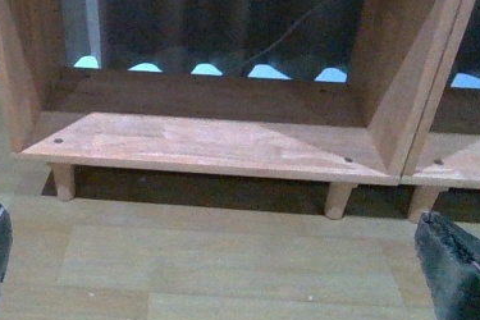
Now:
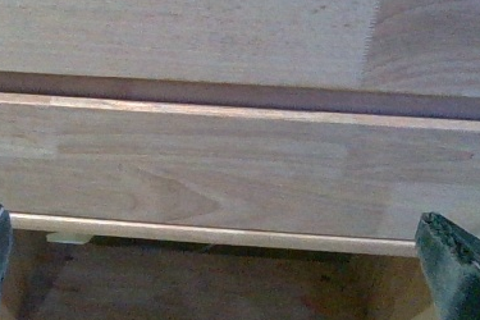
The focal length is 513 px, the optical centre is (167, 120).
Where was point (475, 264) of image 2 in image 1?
on the gripper
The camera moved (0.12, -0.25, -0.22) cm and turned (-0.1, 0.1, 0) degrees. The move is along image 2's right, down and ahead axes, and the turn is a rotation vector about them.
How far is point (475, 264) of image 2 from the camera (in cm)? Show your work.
In image 1: it moves with the camera, so can't triangulate
Depth ≈ 8.4 cm
